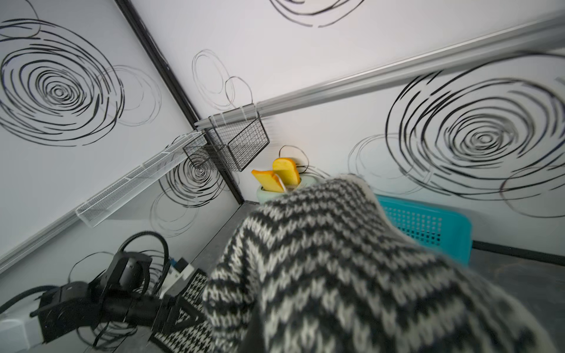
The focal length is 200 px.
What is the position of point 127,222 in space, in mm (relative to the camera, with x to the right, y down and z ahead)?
(-544, 158, 720)

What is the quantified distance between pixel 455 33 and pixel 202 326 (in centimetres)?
85.5

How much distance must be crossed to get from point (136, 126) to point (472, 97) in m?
0.94

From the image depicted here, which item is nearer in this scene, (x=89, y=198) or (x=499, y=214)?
(x=499, y=214)

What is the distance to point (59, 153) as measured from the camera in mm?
578

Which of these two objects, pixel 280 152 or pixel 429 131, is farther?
pixel 280 152

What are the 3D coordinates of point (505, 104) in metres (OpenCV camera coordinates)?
(0.413, -0.120, 0.356)

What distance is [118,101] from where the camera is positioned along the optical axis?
0.67m

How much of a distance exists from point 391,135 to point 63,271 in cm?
100.9

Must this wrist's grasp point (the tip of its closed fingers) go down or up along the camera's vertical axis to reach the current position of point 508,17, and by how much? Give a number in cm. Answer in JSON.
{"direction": "up", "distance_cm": 26.8}

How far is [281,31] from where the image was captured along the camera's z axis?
18.57 inches

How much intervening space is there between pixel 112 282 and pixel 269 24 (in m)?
0.63

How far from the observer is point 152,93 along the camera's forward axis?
751 millimetres

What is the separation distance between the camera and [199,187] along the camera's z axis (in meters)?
0.92

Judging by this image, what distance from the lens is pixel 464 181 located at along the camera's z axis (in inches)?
17.78

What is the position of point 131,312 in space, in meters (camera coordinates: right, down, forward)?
(-0.296, 0.259, 0.400)

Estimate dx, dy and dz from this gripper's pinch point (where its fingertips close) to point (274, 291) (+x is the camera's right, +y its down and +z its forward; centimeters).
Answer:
(-0.1, -1.8, -3.6)

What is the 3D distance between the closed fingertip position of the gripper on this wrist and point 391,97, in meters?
0.47

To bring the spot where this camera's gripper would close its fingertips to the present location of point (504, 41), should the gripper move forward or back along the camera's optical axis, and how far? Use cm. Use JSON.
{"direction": "forward", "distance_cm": 19.9}

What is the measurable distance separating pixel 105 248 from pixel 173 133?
448mm

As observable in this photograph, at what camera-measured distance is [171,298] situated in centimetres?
44.1

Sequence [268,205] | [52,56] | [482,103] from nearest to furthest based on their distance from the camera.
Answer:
[268,205], [482,103], [52,56]

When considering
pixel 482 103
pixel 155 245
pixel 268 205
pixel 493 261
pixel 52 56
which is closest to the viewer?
pixel 268 205

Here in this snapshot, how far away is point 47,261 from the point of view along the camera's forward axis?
577 mm

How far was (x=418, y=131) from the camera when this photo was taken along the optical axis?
448 millimetres

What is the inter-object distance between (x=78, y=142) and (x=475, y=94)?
1012 mm
